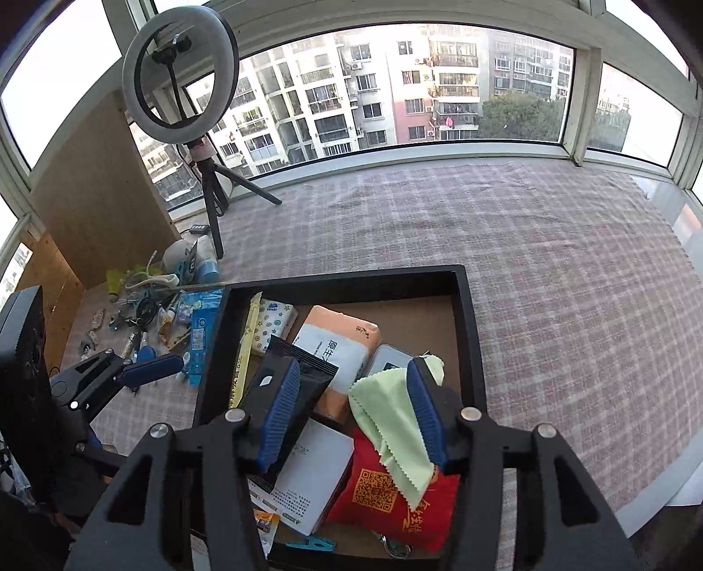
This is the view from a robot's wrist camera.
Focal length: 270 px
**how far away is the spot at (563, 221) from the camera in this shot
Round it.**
approximately 37 cm

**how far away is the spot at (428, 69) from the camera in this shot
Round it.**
approximately 37 cm

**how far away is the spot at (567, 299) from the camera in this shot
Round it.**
approximately 29 cm

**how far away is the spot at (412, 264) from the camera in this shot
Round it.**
approximately 38 cm

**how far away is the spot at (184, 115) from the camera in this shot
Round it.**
approximately 35 cm

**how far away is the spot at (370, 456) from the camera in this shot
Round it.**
approximately 20 cm

